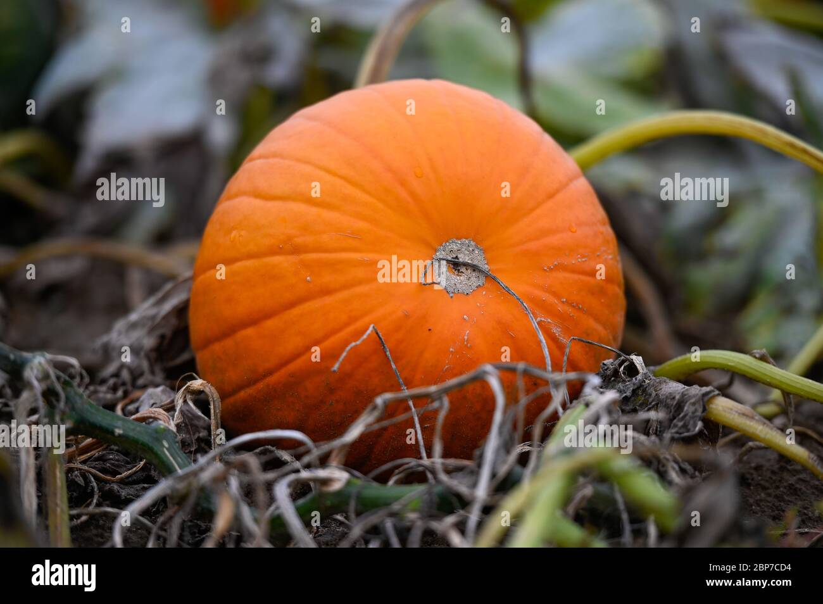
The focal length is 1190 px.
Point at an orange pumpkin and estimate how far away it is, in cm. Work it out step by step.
Position in the image: (368, 251)
Edge pixels: (194, 330), (595, 202)
Apparent size = √((595 - 194)² + (330 - 202)²) = 421 px
Actual size ≈ 21.5 cm
Distance = focal length × actual size / apparent size = 1190 × 21.5 / 421 = 60.8 cm
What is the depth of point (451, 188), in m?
0.606
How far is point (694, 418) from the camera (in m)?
0.552
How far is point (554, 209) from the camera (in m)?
0.621
